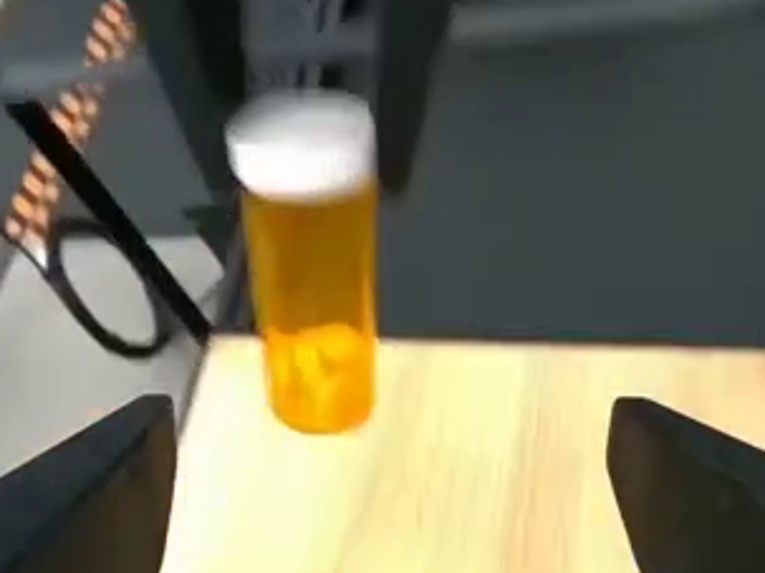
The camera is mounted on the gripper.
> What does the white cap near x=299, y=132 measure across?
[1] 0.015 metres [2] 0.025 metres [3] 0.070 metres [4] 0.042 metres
2
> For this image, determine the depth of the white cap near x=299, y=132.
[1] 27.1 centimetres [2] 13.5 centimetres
2
